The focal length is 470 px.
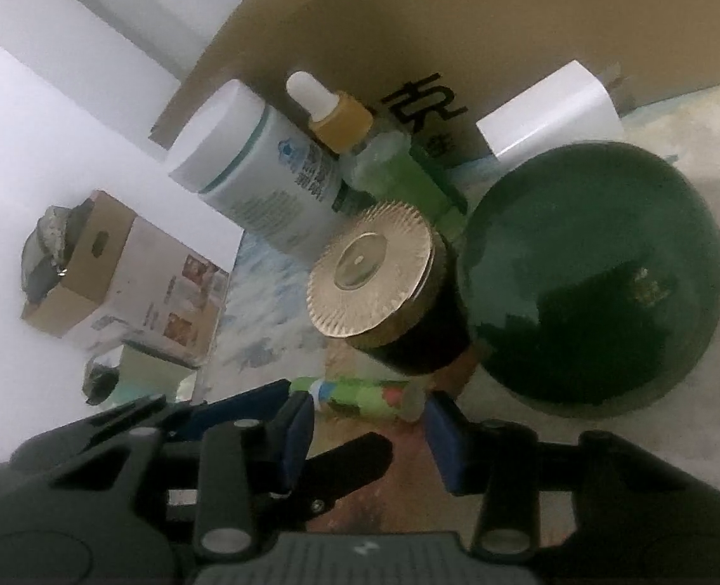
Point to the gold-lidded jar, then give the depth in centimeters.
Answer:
[377, 283], 15.3 centimeters

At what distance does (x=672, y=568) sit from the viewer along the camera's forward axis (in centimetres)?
4.4

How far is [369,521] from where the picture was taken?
0.17 meters

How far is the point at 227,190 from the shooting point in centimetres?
17.1

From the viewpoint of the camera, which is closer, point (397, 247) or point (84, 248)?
point (397, 247)

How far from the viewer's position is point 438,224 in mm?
186

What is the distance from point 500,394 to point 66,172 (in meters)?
1.30

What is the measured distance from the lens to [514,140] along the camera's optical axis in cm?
14.4

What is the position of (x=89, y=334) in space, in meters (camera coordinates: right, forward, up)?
(-0.786, 1.200, -0.123)

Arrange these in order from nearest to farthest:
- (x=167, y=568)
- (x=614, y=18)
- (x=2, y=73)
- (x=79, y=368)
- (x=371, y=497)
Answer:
(x=167, y=568) → (x=614, y=18) → (x=371, y=497) → (x=2, y=73) → (x=79, y=368)

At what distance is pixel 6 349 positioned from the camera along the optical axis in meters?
1.15

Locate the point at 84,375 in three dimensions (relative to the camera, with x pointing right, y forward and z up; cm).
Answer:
(-90.1, 132.5, -27.1)

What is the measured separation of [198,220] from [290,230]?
1136 mm

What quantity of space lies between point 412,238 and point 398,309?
25 millimetres

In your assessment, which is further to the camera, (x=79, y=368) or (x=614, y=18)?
(x=79, y=368)

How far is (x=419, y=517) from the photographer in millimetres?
154

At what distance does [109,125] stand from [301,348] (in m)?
1.01

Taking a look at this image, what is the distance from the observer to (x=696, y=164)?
137 mm
